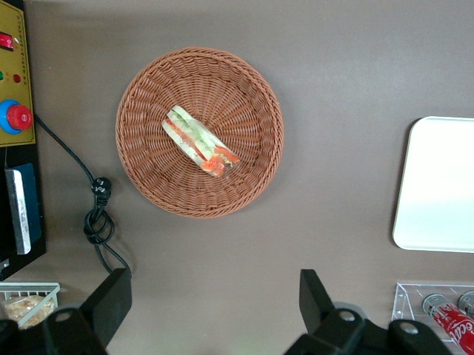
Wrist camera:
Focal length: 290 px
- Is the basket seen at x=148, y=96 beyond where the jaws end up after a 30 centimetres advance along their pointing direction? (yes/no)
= Yes
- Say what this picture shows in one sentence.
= A top-down view of a grey surface shows a round wicker basket holding a plastic-wrapped food item, with a white tray, red cans in a clear container, a black cable and a yellow control box around it, and black gripper fingers at the bottom edge.
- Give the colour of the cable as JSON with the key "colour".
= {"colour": "black"}
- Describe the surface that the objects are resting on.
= The objects are resting on a smooth, plain grey surface.
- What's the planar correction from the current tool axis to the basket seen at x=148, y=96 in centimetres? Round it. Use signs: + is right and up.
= [-15, +14]
